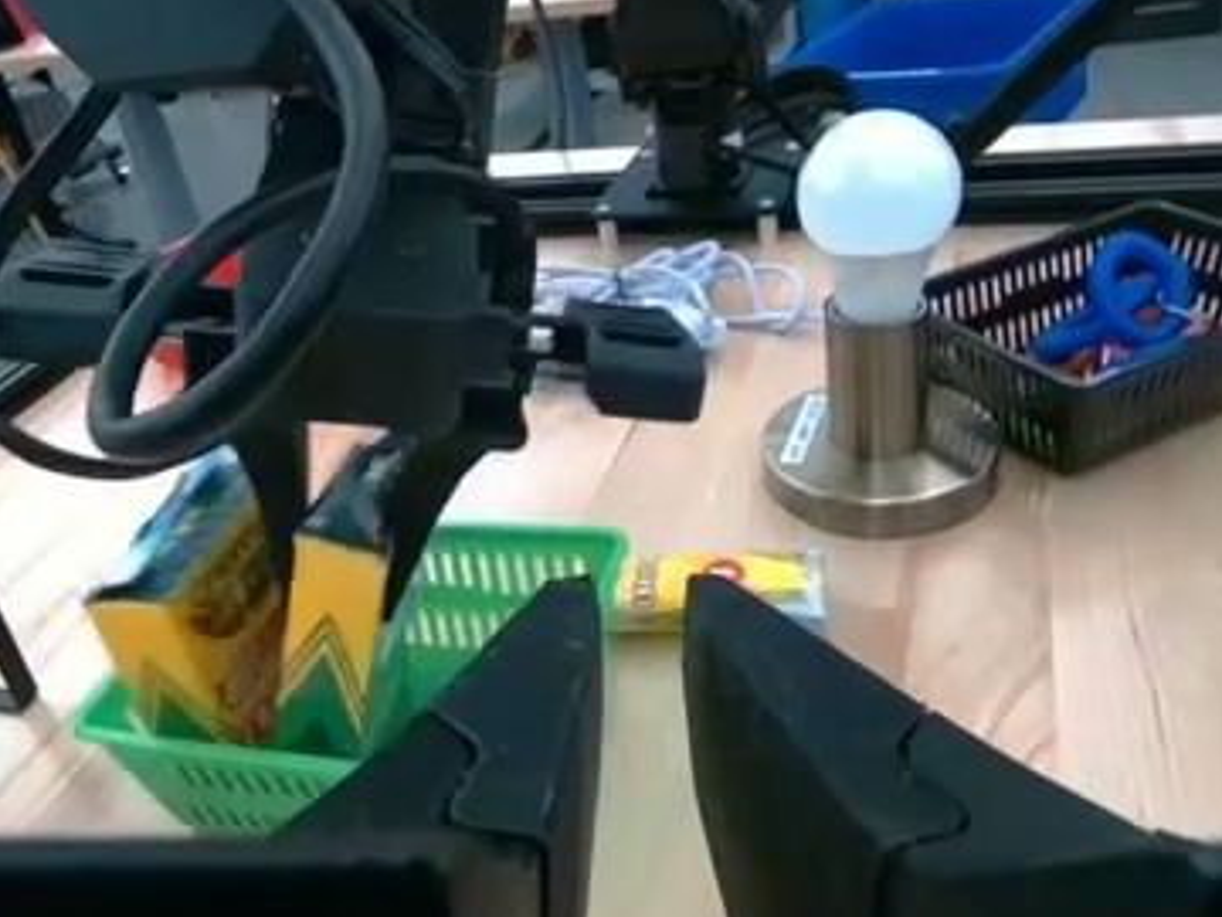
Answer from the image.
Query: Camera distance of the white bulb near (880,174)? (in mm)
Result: 391 mm
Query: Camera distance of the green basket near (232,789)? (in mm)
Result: 323 mm
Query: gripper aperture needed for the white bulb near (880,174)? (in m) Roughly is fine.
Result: 0.05 m
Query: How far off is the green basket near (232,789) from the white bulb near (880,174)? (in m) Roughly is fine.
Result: 0.30 m
